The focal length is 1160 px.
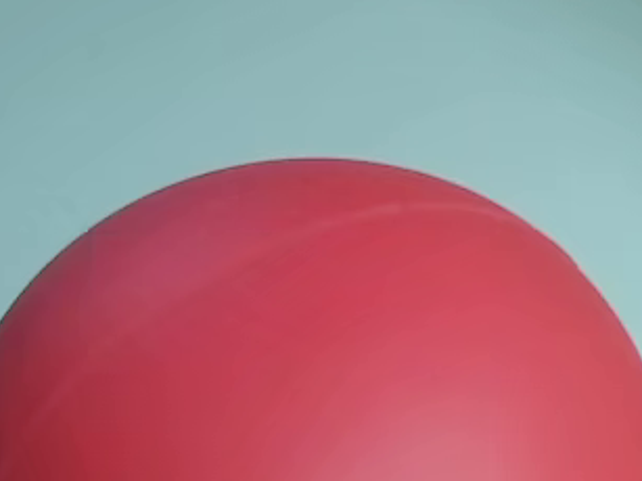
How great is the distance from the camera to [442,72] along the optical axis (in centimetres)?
32.2

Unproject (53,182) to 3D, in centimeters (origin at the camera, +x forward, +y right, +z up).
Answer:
(30.3, -7.3, 1.6)

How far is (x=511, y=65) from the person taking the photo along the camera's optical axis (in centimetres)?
32.2

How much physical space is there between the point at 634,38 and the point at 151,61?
142 millimetres

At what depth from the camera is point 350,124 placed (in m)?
0.312

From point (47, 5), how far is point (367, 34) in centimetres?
10.1

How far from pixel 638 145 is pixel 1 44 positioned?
7.49 inches

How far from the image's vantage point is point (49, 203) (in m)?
0.298

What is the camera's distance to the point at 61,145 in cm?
31.0

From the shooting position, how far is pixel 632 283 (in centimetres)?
27.9

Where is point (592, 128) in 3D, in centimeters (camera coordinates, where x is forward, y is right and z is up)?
(30.8, 7.4, 3.1)

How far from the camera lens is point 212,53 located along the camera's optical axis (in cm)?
32.8

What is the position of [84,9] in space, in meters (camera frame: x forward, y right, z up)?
(0.340, -0.074, 0.072)

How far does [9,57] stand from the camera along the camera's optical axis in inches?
12.96

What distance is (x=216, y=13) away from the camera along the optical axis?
1.110 ft
